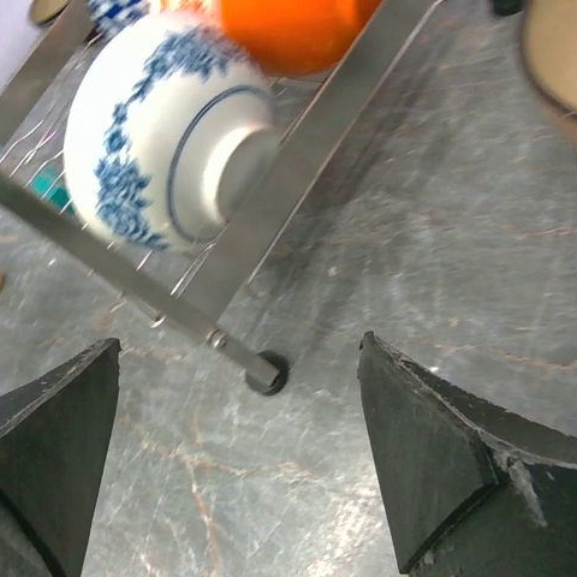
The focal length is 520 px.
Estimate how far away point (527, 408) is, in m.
0.208
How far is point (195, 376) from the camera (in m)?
0.307
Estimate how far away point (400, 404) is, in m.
0.109
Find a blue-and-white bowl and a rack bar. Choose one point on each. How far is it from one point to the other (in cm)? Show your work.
Blue-and-white bowl: pixel (170, 149), depth ≈ 21.0 cm
Rack bar: pixel (244, 245), depth ≈ 24.2 cm
Difference across the image ≈ 4.7 cm
Depth difference = 24.2 − 21.0 = 3.2 cm
Distance = √(difference across the image² + depth difference²) = √(4.7² + 3.2²) = 5.7 cm
